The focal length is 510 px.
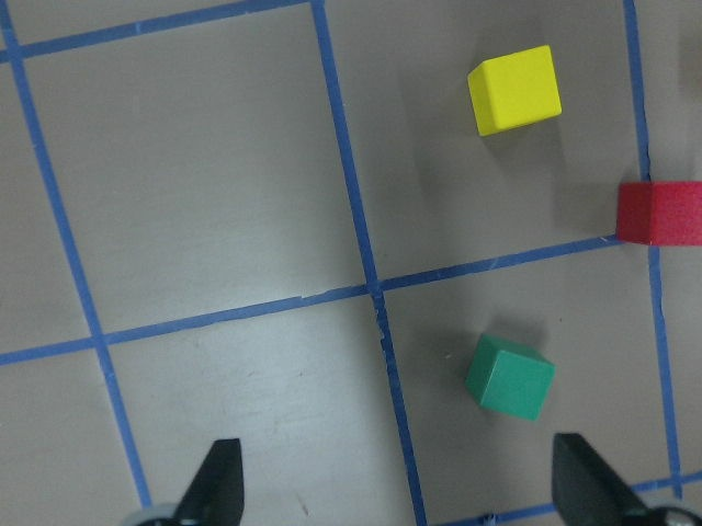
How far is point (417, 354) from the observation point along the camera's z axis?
0.44 meters

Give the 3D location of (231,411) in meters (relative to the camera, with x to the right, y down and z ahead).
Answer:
(-0.106, 0.128, 0.444)

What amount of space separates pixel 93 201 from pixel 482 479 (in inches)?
16.26

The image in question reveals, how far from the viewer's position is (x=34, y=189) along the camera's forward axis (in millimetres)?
409

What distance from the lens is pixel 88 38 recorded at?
0.39 metres

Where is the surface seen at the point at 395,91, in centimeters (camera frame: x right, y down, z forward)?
(3.3, -13.9, 40.7)

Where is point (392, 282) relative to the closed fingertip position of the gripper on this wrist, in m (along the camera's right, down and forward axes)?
(0.020, -0.043, 0.270)

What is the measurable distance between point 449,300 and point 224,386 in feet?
0.68

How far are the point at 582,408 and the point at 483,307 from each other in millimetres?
132

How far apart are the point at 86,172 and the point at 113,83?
2.90 inches

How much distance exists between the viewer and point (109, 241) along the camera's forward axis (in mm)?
418

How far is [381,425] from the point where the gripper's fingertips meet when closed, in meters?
0.30

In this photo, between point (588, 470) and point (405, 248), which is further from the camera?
point (405, 248)

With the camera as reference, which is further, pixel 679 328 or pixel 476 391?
pixel 679 328

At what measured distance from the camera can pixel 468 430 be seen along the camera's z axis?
0.45 metres

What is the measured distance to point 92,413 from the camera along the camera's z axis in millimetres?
440

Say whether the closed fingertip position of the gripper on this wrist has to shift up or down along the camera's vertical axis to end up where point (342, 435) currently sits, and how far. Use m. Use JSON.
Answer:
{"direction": "down", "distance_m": 0.094}

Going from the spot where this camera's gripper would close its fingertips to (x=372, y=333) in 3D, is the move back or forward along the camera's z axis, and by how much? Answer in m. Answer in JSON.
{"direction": "forward", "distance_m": 0.277}

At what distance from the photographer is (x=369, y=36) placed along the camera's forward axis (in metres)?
0.40

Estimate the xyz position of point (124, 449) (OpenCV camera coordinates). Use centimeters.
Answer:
(-20.1, 16.2, 44.6)

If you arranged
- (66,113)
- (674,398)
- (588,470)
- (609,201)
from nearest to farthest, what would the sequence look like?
(588,470) → (66,113) → (609,201) → (674,398)

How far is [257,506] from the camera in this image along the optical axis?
0.46m

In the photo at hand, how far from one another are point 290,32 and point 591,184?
0.28 meters

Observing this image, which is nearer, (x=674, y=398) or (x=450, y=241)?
(x=450, y=241)

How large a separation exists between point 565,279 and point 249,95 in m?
0.30

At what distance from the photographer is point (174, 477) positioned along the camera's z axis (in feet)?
1.48

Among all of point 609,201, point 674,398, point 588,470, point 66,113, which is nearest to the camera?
point 588,470
